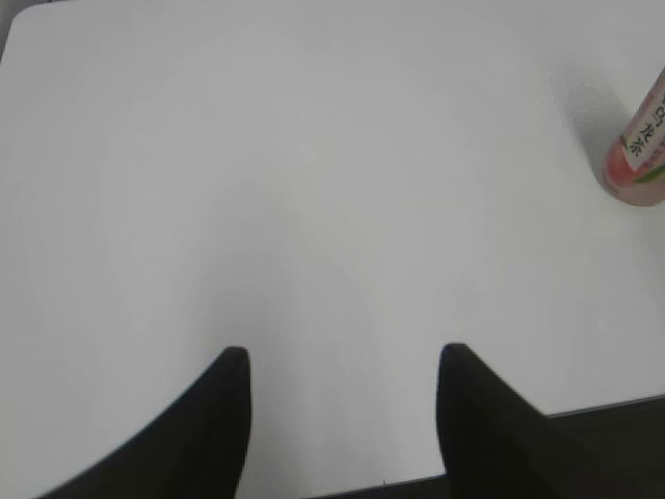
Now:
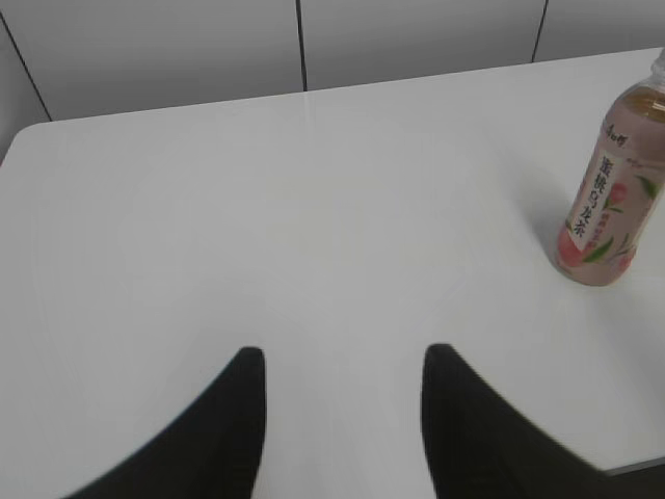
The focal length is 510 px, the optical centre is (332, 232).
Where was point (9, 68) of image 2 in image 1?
out of view
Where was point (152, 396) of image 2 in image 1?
[183, 316]
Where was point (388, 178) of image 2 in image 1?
[422, 77]
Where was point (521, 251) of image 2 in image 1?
[566, 166]
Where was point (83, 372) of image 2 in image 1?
[114, 291]
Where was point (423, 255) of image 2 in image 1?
[459, 170]
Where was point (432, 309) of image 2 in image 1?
[466, 231]
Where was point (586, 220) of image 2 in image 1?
[646, 139]
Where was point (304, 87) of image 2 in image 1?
out of view
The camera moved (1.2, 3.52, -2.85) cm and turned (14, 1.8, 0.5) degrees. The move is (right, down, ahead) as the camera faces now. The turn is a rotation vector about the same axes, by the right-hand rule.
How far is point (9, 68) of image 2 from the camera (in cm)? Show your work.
Match in image 1: out of view, so can't triangulate
Depth by eye: about 68.9 cm
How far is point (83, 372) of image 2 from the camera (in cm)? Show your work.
Match in image 1: (114, 291)
Lens distortion: small
Without the rotation = (114, 291) rotated by (-14, -1.8, -0.5) degrees = (82, 428)
Shift in y = 428 - 372 = 56 px
Pixels from centre = 428 - 232 = 196 px
Depth = (focal length * move down - pixels from centre * move ahead) / shift = (510 * 3.52 - 196 * (-2.85)) / 56 = (1795.2 - (-558.6)) / 56 = 2353.8 / 56 = 42.0 cm
